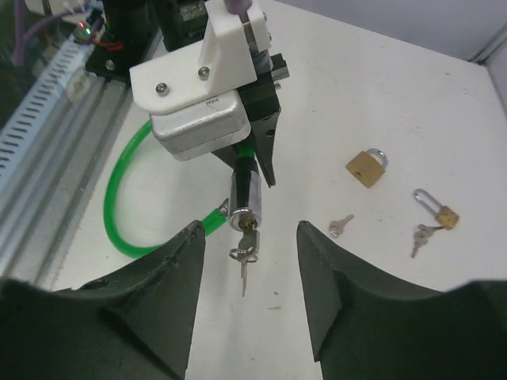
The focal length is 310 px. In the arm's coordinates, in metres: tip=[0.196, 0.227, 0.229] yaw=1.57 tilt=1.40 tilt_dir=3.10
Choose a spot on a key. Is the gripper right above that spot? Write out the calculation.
Key: at (337, 226)
Where the gripper would land: (236, 255)
Gap right in the image ~ 0.165 m
Gap up in the image ~ 0.106 m
Image right, in the arm's axes = (cos(yaw), sin(yaw)) = (cos(1.57), sin(1.57)) = (0.001, 1.000)
Image up, in the arm's axes = (-sin(yaw), cos(yaw)) = (-1.000, 0.001)
Move = gap right * image right + gap up * image up = 0.165 * (0.001, 1.000) + 0.106 * (-1.000, 0.001) = (-0.106, 0.165) m
Goal = tip + move = (0.196, 0.227) + (-0.106, 0.165) = (0.090, 0.392) m
Distance to move = sqrt((-0.106)**2 + 0.165**2) = 0.196 m
Lined up (within 0.02 m)? 0.196 >= 0.02, so no
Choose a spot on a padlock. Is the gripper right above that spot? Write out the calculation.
Padlock: at (363, 166)
Where the gripper would land: (236, 255)
Gap right in the image ~ 0.213 m
Gap up in the image ~ 0.199 m
Image right, in the arm's axes = (cos(yaw), sin(yaw)) = (cos(1.57), sin(1.57)) = (0.001, 1.000)
Image up, in the arm's axes = (-sin(yaw), cos(yaw)) = (-1.000, 0.001)
Move = gap right * image right + gap up * image up = 0.213 * (0.001, 1.000) + 0.199 * (-1.000, 0.001) = (-0.199, 0.213) m
Goal = tip + move = (0.196, 0.227) + (-0.199, 0.213) = (-0.003, 0.440) m
Distance to move = sqrt((-0.199)**2 + 0.213**2) = 0.291 m
Lined up (within 0.02 m)? 0.291 >= 0.02, so no
